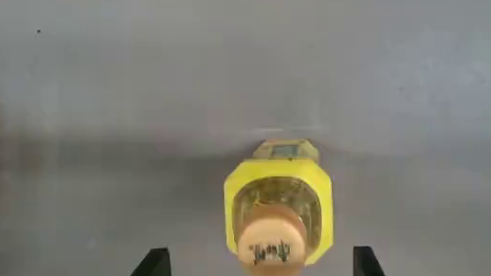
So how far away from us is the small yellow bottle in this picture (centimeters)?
17.2
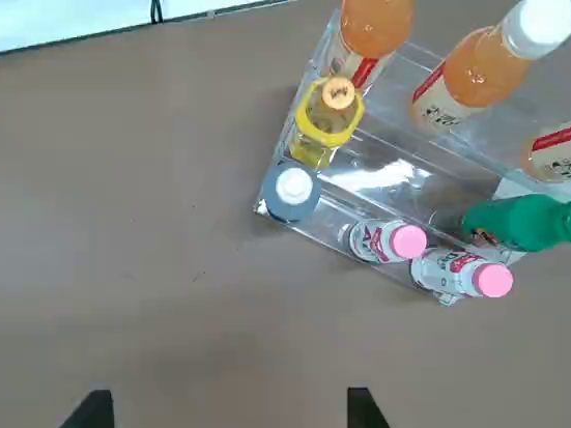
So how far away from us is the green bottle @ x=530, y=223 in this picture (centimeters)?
42.1
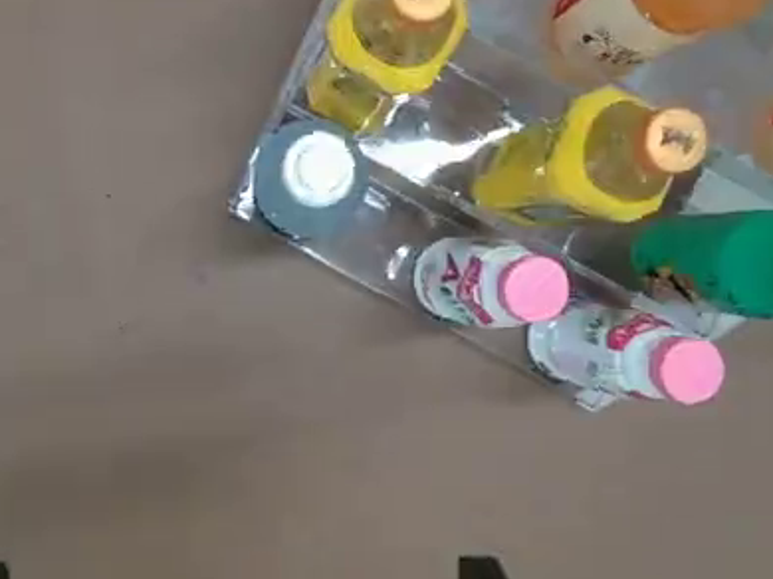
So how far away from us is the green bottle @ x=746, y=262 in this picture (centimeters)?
43.1
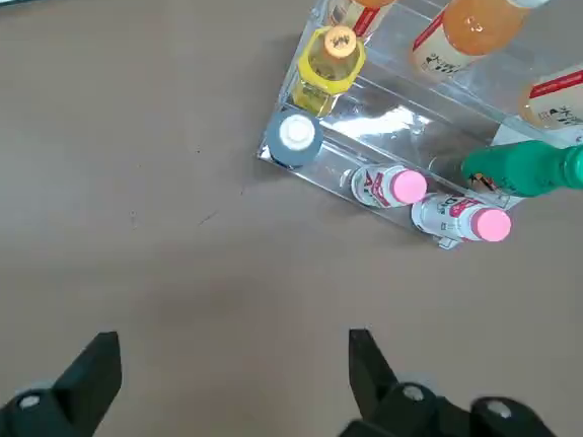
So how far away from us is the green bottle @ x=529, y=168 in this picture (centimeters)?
41.9
